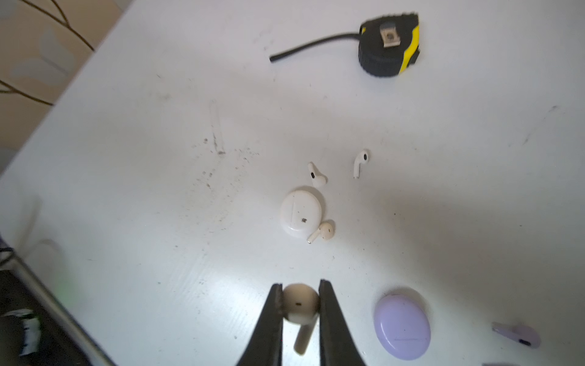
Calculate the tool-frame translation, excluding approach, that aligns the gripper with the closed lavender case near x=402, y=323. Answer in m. Move 0.095 m to the right and 0.108 m down.
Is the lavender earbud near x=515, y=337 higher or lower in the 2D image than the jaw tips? In the 2D image, the lavender earbud near x=515, y=337 appears lower than the jaw tips.
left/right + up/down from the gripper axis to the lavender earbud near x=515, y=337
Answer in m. The alignment correction needed for the lavender earbud near x=515, y=337 in the end effector's frame is 0.190 m to the right and 0.111 m down.
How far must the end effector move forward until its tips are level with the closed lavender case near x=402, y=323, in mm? Around 49 mm forward.
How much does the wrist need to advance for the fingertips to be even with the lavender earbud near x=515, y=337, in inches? Approximately 1.5 in.
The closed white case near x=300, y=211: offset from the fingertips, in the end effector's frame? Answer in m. In the gripper's own frame, the offset from the fingertips to the closed white case near x=300, y=211 is 0.003 m to the right, 0.046 m down and 0.126 m forward.
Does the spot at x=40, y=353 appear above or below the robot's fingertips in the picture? The spot at x=40, y=353 appears below the robot's fingertips in the picture.
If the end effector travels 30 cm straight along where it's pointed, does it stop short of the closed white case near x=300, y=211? no
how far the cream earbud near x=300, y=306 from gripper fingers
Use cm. 0.4 cm from the fingertips.
